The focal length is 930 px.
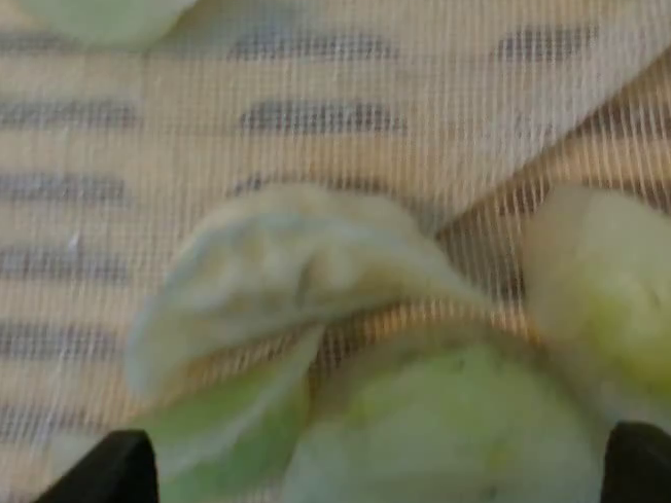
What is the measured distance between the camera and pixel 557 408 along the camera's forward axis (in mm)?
139

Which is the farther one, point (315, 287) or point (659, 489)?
point (315, 287)

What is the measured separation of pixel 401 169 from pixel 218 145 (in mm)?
31

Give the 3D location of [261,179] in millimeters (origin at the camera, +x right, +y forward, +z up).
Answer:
(-12, 153, 12)

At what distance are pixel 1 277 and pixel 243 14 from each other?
0.202 ft

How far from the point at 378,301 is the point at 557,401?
0.101ft

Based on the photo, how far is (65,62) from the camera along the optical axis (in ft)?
0.549

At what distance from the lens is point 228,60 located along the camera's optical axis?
16.2cm

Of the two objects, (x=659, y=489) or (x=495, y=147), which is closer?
(x=659, y=489)

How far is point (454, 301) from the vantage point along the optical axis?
0.479 ft

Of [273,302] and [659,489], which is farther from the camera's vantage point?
[273,302]

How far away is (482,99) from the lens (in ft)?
0.505

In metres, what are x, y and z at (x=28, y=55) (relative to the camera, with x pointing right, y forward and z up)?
(-0.055, 0.169, 0.035)

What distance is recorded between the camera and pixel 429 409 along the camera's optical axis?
139 mm

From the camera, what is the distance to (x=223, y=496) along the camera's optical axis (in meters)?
0.143

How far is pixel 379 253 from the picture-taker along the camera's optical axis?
0.139 meters

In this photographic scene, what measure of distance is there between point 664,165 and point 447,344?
0.150 ft

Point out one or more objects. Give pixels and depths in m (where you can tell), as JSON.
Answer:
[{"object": "white mesh liner", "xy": [6, 186]}, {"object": "green dumpling", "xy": [438, 434], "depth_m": 0.138}]
